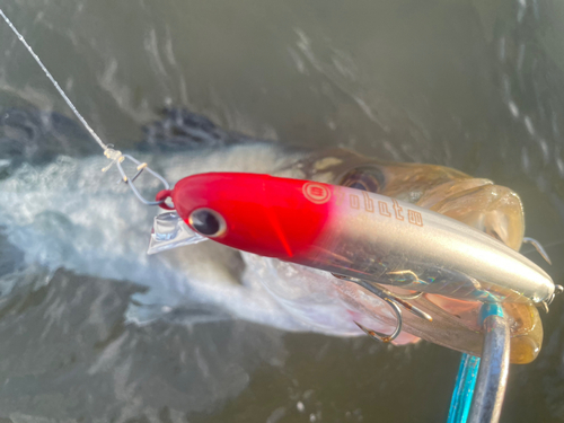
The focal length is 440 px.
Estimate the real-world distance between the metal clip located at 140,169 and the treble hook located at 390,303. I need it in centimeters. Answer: about 8.7cm
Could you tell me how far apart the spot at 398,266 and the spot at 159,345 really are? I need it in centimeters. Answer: about 10.7cm
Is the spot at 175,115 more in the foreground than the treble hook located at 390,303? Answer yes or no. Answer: no
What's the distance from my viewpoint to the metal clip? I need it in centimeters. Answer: about 14.0cm
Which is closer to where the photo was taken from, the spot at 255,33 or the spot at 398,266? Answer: the spot at 398,266
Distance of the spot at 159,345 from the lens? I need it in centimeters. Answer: about 17.1cm
